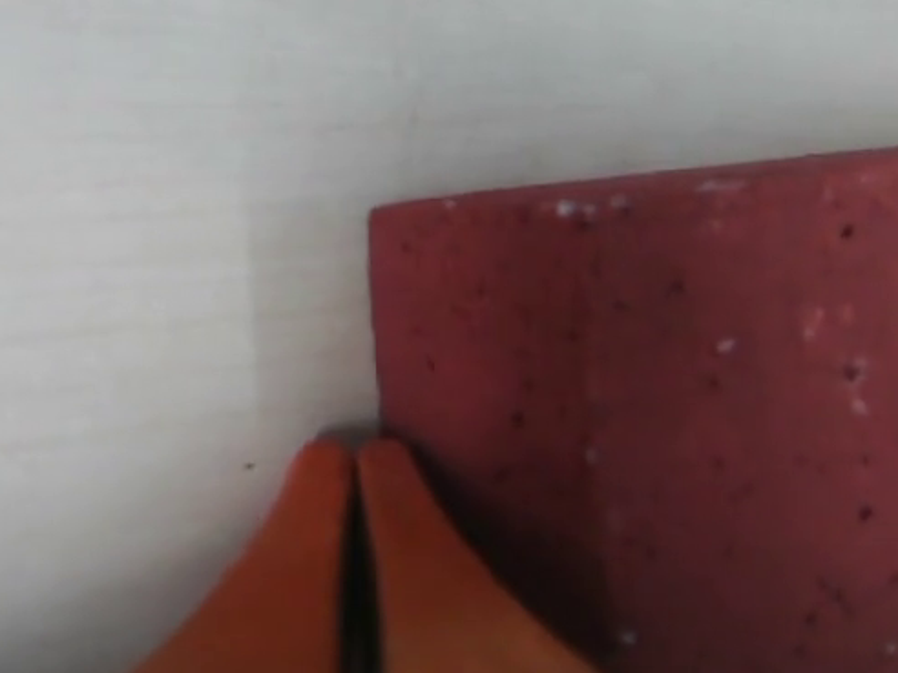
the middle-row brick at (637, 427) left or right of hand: right
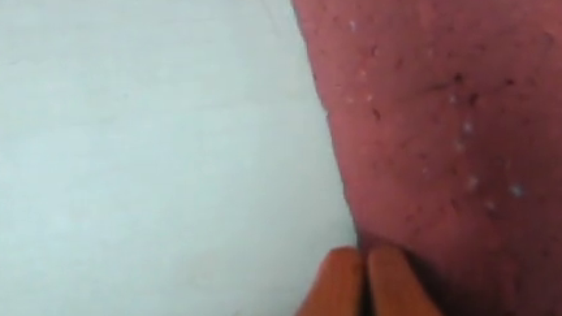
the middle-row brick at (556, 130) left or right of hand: right
